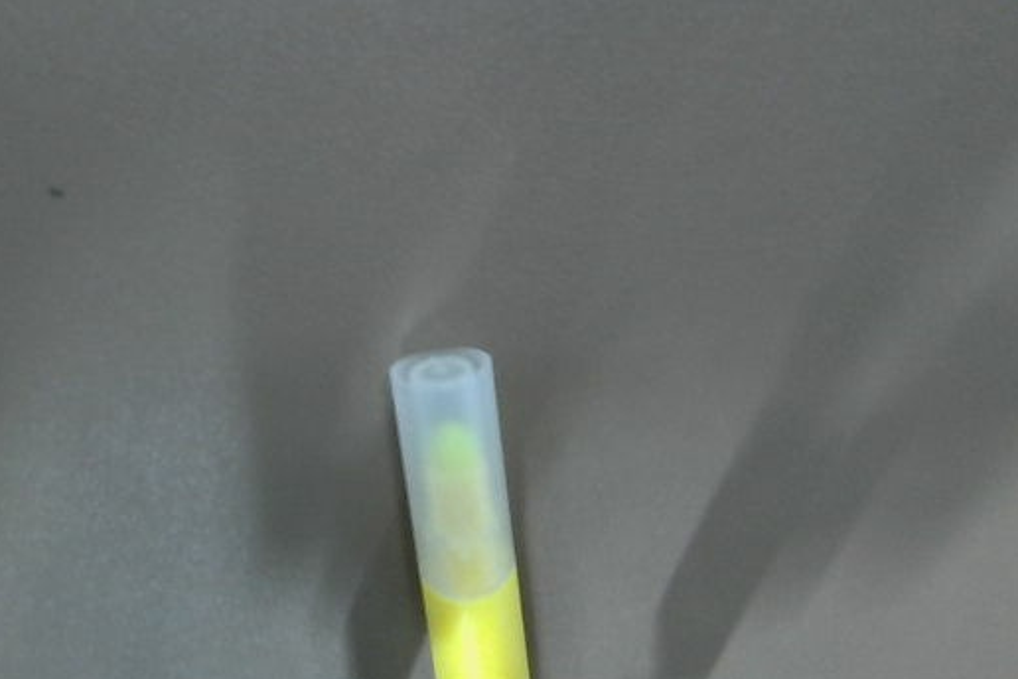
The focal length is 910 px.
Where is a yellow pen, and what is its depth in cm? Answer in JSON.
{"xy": [460, 565], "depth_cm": 14.2}
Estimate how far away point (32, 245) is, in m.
0.140
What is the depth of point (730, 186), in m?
0.141
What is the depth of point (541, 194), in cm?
14.0
